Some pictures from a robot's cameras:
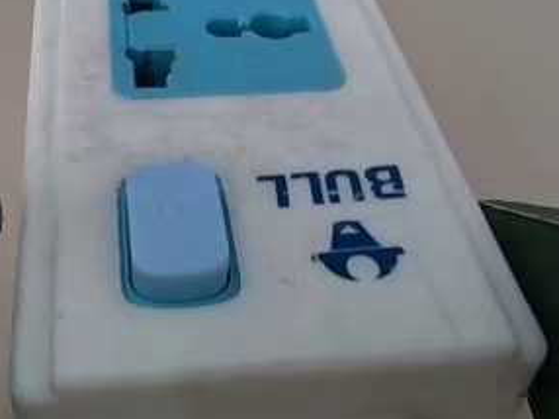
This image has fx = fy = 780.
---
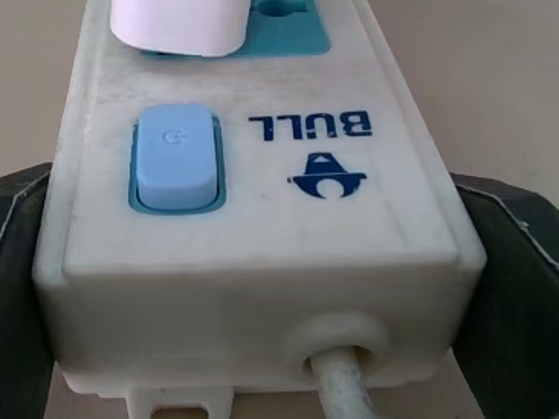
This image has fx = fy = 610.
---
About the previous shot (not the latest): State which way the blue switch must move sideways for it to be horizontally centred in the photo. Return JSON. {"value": "right"}
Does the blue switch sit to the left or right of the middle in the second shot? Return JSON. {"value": "left"}
